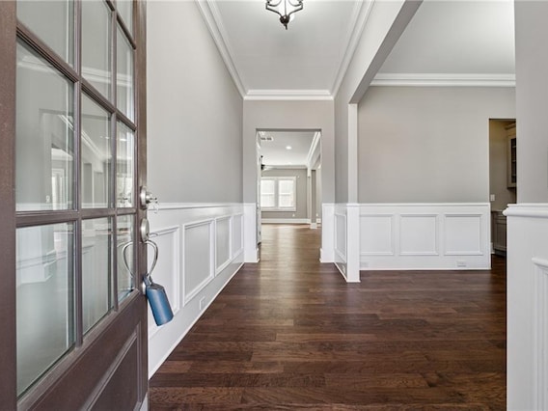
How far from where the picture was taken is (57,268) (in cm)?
62

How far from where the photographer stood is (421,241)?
139 inches

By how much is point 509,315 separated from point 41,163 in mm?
1309

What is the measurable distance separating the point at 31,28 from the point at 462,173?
4.22 meters

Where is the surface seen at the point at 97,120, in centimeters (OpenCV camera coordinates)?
(-47, -23, 74)

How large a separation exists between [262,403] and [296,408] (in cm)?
16

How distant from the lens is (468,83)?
3511 millimetres

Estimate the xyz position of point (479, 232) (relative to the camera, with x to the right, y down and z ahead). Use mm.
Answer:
(2735, 351, 3503)

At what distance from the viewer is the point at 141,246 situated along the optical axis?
929 mm

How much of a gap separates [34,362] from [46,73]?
1.84 feet

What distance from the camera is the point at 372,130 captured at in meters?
3.61

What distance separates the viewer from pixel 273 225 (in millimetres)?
11291

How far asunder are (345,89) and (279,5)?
138 cm

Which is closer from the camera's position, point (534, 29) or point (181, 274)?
point (534, 29)

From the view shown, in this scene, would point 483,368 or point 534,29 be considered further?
point 483,368

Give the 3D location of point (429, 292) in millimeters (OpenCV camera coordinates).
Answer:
(1571, 878, 2679)

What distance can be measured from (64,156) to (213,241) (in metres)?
1.95

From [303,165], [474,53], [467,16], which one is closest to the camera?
[467,16]

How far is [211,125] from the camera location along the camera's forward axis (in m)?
2.58

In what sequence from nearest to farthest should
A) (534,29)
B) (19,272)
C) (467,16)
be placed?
(19,272), (534,29), (467,16)

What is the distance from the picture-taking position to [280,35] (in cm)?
273

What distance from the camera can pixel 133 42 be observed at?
910 mm

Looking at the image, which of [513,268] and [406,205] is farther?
[406,205]
